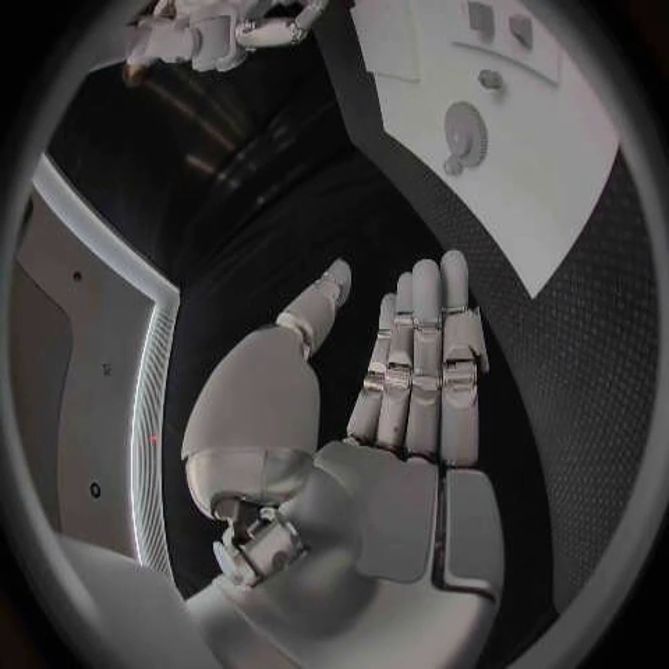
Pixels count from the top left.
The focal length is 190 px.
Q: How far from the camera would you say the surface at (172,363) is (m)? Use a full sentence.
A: The distance between the camera and the surface at (172,363) comes out to 1.51 m.
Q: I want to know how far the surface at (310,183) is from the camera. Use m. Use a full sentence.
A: Seen from the camera, the surface at (310,183) lies at a depth of 1.54 m.
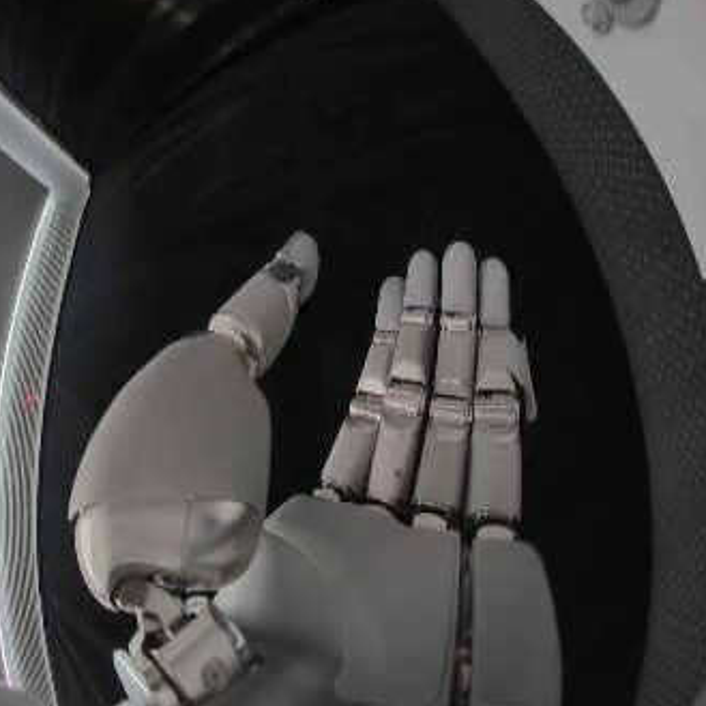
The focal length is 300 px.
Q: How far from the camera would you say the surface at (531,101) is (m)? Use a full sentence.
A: The distance between the camera and the surface at (531,101) comes out to 0.25 m.
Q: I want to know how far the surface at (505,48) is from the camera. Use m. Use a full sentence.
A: Seen from the camera, the surface at (505,48) lies at a depth of 0.24 m.
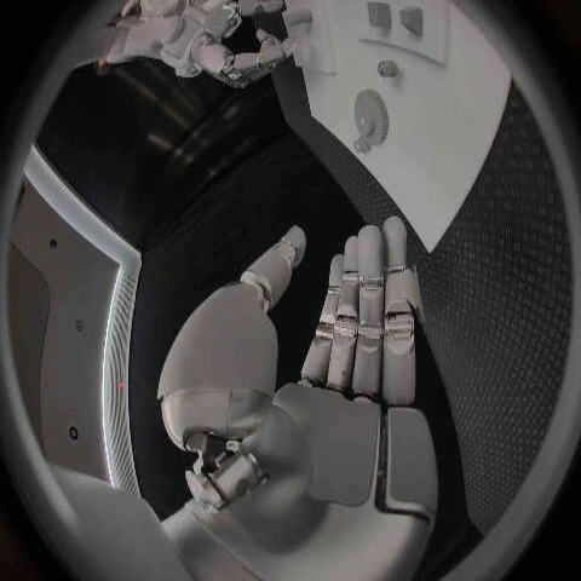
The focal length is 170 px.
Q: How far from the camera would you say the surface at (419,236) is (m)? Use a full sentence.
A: The distance between the camera and the surface at (419,236) comes out to 0.18 m.
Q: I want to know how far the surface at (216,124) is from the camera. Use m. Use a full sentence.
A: Seen from the camera, the surface at (216,124) lies at a depth of 1.12 m.
